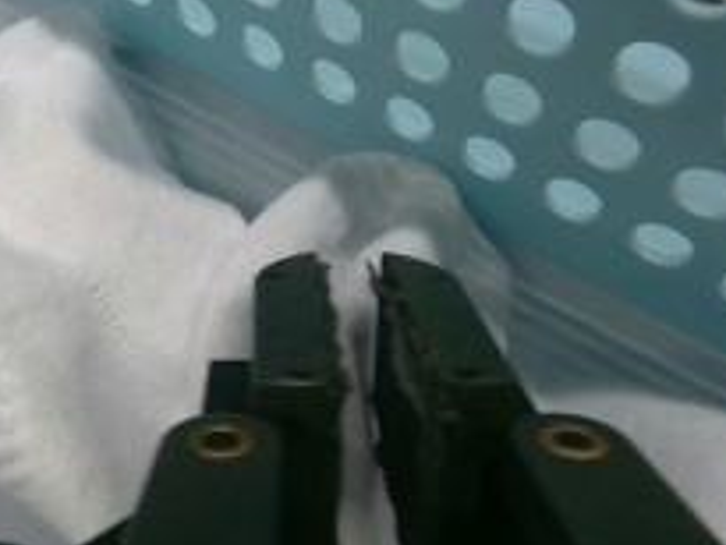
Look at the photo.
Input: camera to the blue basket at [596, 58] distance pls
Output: 0.102 meters
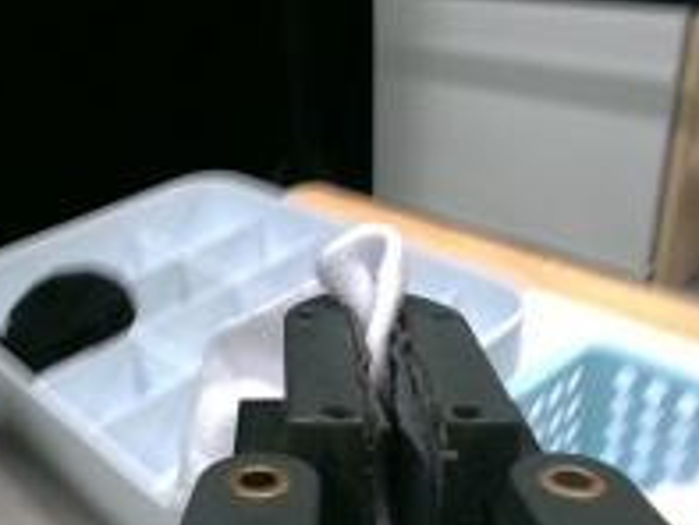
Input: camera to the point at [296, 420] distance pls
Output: 0.078 meters
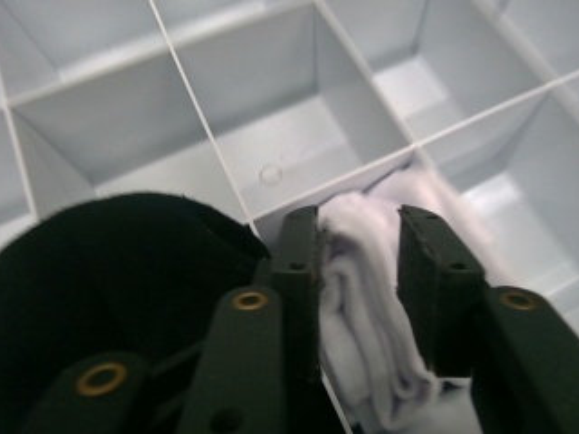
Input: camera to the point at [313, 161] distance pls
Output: 0.192 meters
